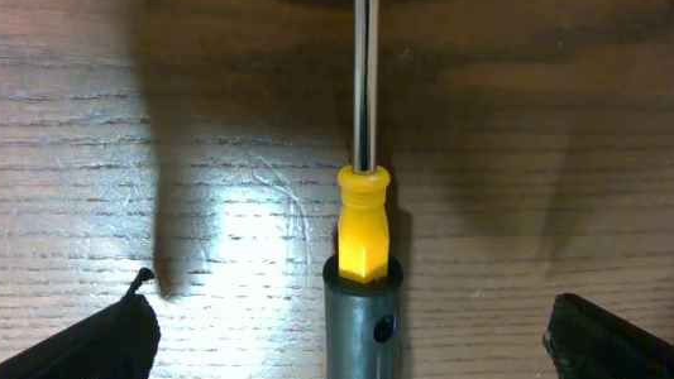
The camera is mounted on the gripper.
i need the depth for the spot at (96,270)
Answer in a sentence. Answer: Seen from the camera, the spot at (96,270) lies at a depth of 0.102 m.
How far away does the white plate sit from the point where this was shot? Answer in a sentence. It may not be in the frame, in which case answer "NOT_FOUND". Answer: NOT_FOUND
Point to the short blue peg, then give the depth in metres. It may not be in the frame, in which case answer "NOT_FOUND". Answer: NOT_FOUND
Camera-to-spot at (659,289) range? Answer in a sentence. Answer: As far as I can tell, the spot at (659,289) is 0.110 m from the camera.
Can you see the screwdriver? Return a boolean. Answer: True
